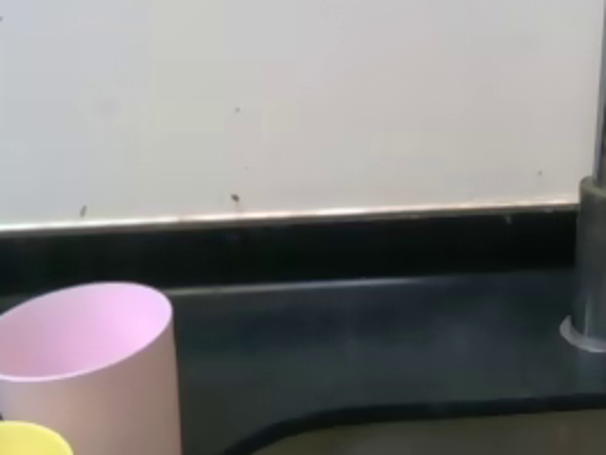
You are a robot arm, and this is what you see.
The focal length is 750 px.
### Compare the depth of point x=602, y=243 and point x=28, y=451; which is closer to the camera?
point x=28, y=451

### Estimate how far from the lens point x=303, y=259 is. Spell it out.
five hundred two millimetres

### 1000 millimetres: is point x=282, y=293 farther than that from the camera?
no

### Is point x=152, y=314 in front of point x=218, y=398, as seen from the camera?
yes

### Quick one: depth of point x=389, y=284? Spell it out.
four hundred ninety-four millimetres

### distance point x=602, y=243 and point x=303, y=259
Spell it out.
two hundred one millimetres

